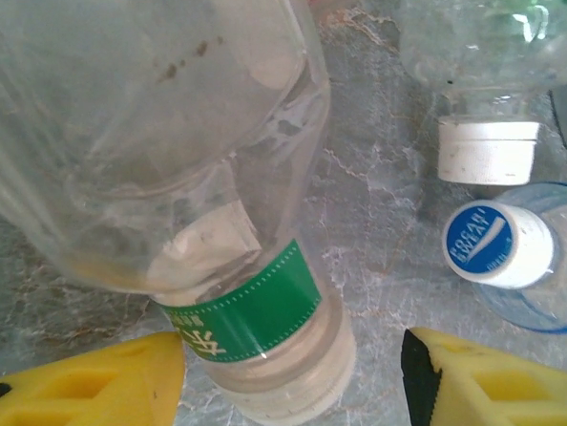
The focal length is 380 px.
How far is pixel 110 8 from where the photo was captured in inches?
3.63

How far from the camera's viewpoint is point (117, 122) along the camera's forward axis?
0.094 metres

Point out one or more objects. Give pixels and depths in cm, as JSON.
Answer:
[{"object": "green label", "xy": [242, 309], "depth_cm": 7.3}, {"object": "blue-capped bottle", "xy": [491, 243], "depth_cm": 12.8}, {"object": "white-capped bottle", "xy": [488, 150], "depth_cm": 12.3}]

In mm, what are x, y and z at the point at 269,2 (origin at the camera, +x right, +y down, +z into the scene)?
(-4, -62, 110)

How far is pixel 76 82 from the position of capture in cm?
9.0

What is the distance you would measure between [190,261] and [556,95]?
231 mm

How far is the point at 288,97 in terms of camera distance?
11.5 centimetres

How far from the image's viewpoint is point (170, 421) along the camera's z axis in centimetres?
8.8

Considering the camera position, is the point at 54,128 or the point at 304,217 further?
the point at 304,217

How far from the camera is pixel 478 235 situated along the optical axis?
13.2 cm

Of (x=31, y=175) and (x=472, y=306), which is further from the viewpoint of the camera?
(x=472, y=306)

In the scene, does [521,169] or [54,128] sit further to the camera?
[521,169]

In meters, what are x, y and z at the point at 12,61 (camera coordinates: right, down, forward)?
(-0.061, -0.034, 0.083)

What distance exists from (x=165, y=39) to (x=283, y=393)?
93 mm

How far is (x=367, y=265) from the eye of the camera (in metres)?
0.149

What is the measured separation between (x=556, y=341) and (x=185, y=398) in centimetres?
25.8

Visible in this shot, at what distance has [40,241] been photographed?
0.296 feet

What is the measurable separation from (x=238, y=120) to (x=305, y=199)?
37 millimetres
